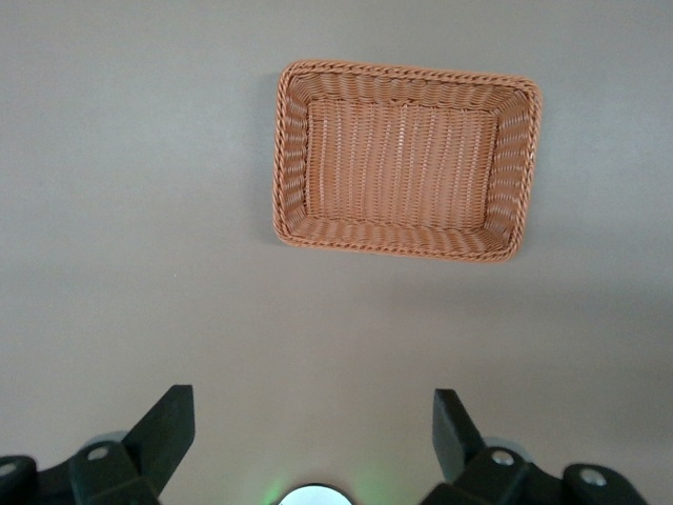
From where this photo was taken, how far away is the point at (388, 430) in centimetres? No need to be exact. About 69 cm.
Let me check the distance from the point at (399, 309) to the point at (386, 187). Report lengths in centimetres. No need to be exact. Roughly 19 cm.
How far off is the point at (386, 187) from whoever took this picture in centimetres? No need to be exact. The camera is 61 cm from the point at (386, 187).
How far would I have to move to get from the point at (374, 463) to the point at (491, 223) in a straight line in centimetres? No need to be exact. My estimate is 45 cm.
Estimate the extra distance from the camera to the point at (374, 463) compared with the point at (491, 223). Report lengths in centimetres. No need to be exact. 10 cm.
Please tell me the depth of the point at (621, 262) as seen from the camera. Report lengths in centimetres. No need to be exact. Roughly 62 cm from the viewpoint.
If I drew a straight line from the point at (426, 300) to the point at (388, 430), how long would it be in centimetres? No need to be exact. approx 24 cm
